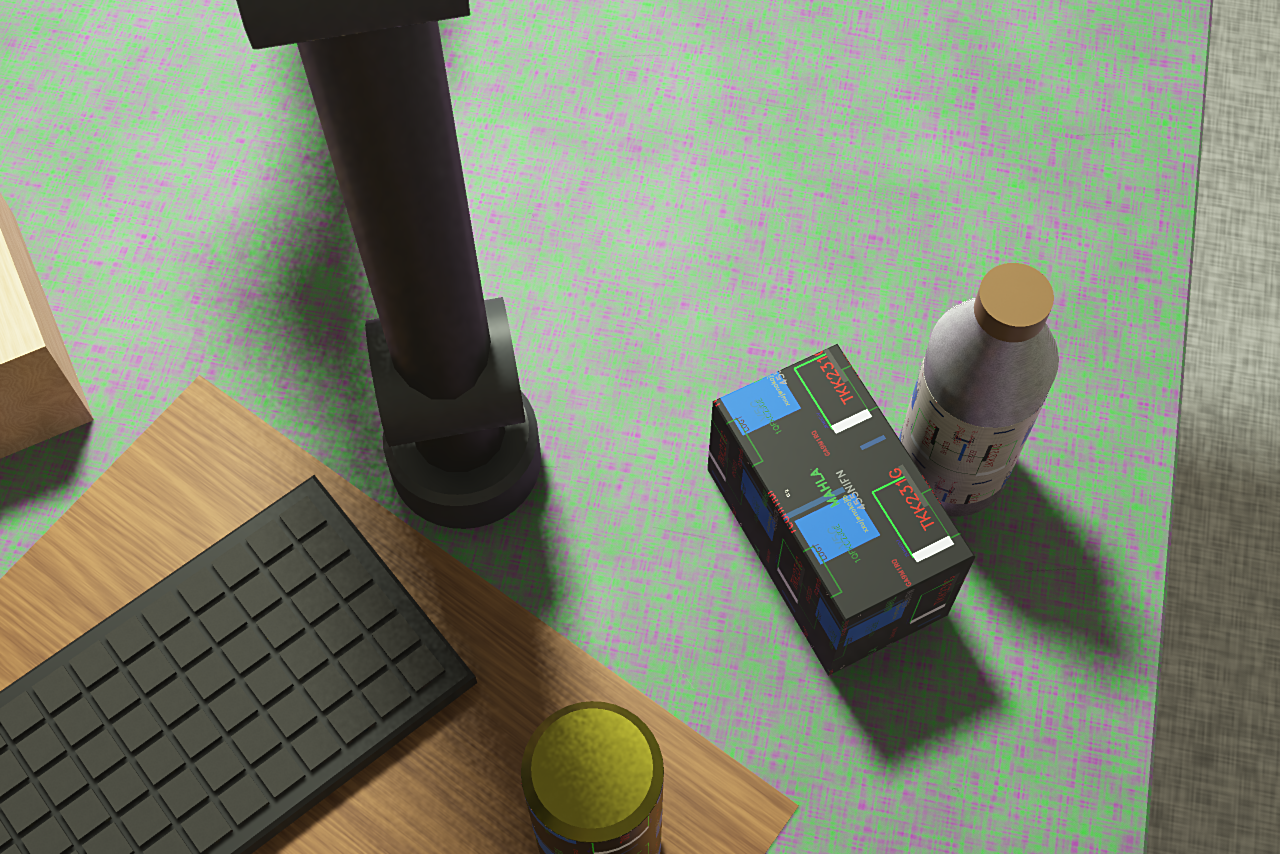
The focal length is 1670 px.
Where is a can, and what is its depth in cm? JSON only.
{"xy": [594, 782], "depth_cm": 61.3}
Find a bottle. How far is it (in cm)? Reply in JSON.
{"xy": [982, 388], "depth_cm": 70.0}
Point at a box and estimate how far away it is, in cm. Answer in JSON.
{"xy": [835, 508], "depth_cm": 72.7}
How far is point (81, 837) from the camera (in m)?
0.721
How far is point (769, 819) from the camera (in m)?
0.741
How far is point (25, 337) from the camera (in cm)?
76.6
